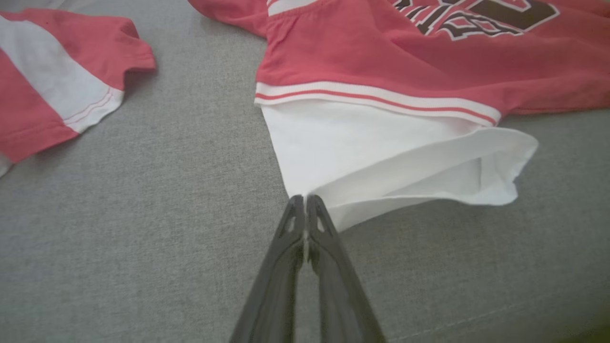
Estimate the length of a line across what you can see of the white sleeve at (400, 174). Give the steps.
Actual size ≈ 13.8 cm
Edge pixels: (277, 158), (516, 190)
Size in the image = √((516 − 277)² + (190 − 158)²) = 241 px
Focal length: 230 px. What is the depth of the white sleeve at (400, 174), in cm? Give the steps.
Distance = focal length × actual size ÷ size in the image = 230 × 13.8 ÷ 241 = 13.2 cm
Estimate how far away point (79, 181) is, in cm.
14.0
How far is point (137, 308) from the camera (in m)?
0.115
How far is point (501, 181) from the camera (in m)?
0.129
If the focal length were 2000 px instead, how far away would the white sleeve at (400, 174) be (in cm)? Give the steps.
Distance = focal length × actual size ÷ size in the image = 2000 × 13.8 ÷ 241 = 114.5 cm
